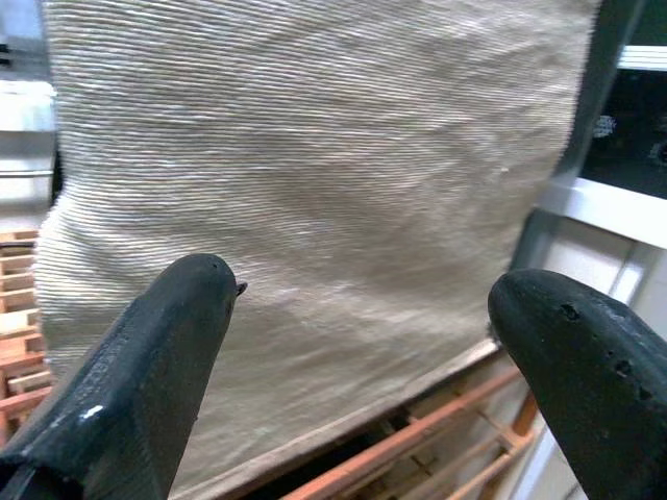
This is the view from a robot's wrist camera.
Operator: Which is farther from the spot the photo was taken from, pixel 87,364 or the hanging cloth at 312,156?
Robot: The hanging cloth at 312,156
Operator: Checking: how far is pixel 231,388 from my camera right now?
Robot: 20.6 centimeters
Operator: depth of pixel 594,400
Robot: 6.9 centimeters
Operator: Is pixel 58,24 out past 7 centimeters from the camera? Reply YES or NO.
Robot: YES
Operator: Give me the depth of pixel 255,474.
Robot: 23.9 centimeters
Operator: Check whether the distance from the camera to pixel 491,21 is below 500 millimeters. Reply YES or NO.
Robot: YES
